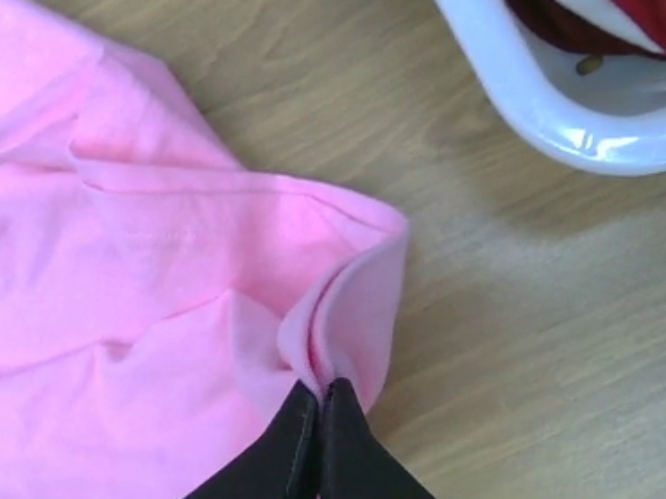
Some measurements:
[INFO] estimated depth of the spot at pixel (392, 13): 11 inches
[INFO] distance from camera to the spot at pixel (172, 97): 11 inches
[INFO] sensor-to-spot at pixel (640, 67) distance: 10 inches
[INFO] the spot at pixel (566, 303) z-depth: 11 inches
[INFO] 3D distance between the spot at pixel (18, 93) and the spot at pixel (640, 67): 10 inches
[INFO] the spot at pixel (18, 93) depth estimate: 12 inches
[INFO] distance camera to the spot at pixel (491, 476): 11 inches
